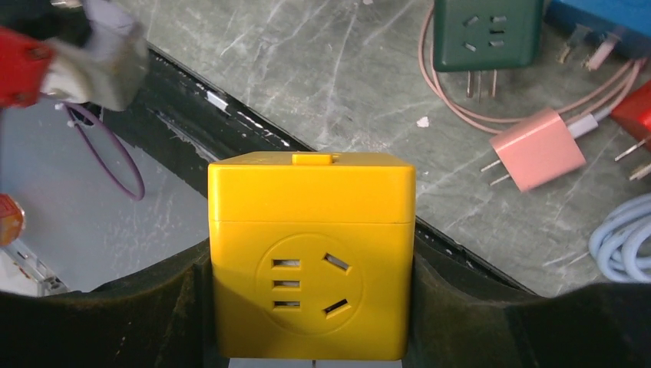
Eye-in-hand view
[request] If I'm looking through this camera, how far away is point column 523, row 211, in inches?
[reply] Somewhere near 10.0 inches.
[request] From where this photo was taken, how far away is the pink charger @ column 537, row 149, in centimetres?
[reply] 21.3 centimetres, roughly.
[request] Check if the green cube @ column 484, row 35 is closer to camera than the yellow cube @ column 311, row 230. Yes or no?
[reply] no
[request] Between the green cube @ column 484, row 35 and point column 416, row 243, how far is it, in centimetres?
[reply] Estimated: 14.4 centimetres.
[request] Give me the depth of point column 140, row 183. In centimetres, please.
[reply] Looks like 44.3 centimetres.
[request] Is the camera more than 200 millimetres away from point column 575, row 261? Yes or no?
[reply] yes
